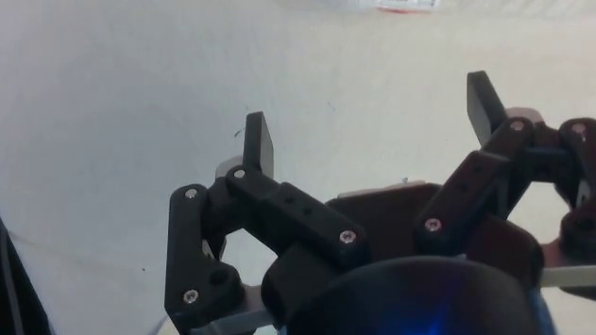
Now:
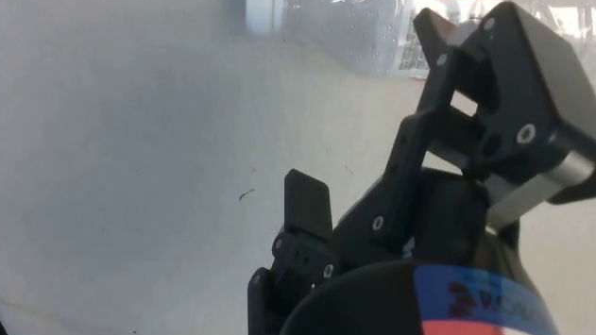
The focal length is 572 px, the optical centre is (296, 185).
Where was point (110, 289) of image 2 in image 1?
[120, 226]
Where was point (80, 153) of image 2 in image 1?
[91, 93]
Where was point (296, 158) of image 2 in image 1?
[282, 97]
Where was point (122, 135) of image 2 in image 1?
[128, 75]
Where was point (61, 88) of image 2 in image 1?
[74, 31]
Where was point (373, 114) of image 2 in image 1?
[351, 53]
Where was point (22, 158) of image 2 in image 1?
[39, 98]
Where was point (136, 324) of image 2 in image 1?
[143, 261]
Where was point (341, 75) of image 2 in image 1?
[321, 15]
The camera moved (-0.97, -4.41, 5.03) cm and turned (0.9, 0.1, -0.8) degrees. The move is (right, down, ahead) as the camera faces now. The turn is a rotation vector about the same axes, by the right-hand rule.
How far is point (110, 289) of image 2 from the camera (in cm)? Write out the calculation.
In image 1: (120, 226)
Lens distortion: small
With the camera's turn undone = (120, 226) rotated by (-0.9, -0.1, 0.8) degrees = (118, 233)
Disparity in y = 233 - 289 = -56 px
Pixels from centre = 233 - 185 = 48 px
Depth = (focal length * move down - pixels from centre * move ahead) / disparity = (572 * (-4.41) - 48 * 5.03) / (-56) = (-2522.52 - 241.44) / (-56) = -2763.96 / (-56) = 49.4 cm
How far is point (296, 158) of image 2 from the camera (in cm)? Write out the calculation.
In image 1: (282, 97)
Lens distortion: small
With the camera's turn undone = (282, 97) rotated by (-0.9, -0.1, 0.8) degrees = (282, 106)
Disparity in y = 106 - 158 = -52 px
Pixels from centre = 106 - 185 = -79 px
Depth = (focal length * move down - pixels from centre * move ahead) / disparity = (572 * (-4.41) - (-79) * 5.03) / (-52) = (-2522.52 - (-397.37)) / (-52) = -2125.15 / (-52) = 40.9 cm
